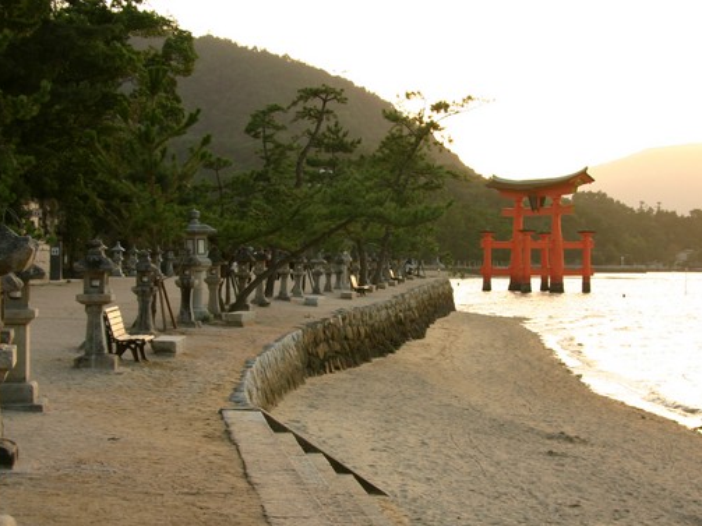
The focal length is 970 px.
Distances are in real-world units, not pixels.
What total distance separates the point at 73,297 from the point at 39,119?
243 inches

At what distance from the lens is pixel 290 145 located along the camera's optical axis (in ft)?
135

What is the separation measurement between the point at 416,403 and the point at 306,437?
5.36m

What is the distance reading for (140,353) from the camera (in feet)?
36.4

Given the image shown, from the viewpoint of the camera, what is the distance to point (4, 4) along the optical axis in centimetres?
2330

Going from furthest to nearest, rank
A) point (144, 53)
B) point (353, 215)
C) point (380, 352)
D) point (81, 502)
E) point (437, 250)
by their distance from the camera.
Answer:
1. point (437, 250)
2. point (144, 53)
3. point (380, 352)
4. point (353, 215)
5. point (81, 502)

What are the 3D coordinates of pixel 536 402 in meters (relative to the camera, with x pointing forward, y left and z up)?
(15.00, -2.90, -2.18)

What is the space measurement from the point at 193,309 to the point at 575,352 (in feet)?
41.9

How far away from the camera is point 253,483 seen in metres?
5.55

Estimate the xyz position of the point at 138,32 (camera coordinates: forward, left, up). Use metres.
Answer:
(30.89, 6.64, 7.22)

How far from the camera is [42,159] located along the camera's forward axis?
26230 mm

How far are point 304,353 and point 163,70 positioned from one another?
6.17 m

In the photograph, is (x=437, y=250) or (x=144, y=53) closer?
(x=144, y=53)

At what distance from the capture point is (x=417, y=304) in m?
28.8

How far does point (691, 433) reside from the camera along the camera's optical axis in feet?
41.5

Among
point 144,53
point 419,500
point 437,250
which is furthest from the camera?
point 437,250

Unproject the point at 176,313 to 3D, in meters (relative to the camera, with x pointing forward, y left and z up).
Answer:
(17.77, 3.16, -0.91)

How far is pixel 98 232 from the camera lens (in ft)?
117

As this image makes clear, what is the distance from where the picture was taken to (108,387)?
29.9 feet

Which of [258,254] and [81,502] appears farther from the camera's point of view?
[258,254]

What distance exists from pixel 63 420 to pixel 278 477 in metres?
2.39

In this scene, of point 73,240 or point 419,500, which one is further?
point 73,240

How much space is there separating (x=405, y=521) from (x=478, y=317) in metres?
31.6
